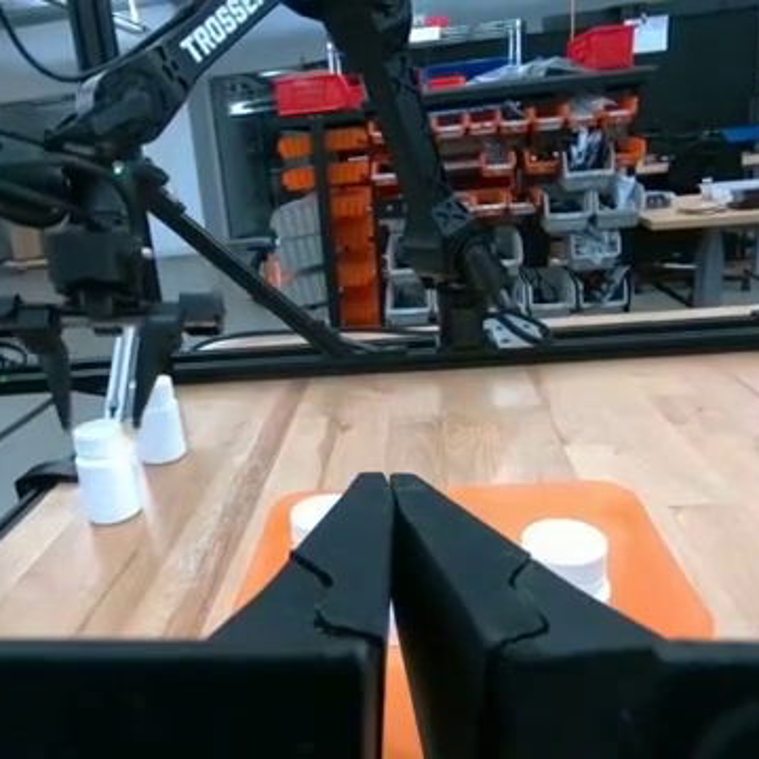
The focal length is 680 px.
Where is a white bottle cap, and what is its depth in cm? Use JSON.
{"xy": [563, 545], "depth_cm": 30.1}
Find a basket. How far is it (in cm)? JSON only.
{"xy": [601, 45], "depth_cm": 227.4}
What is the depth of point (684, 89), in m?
3.567
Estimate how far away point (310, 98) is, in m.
2.470
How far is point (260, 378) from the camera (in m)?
0.792
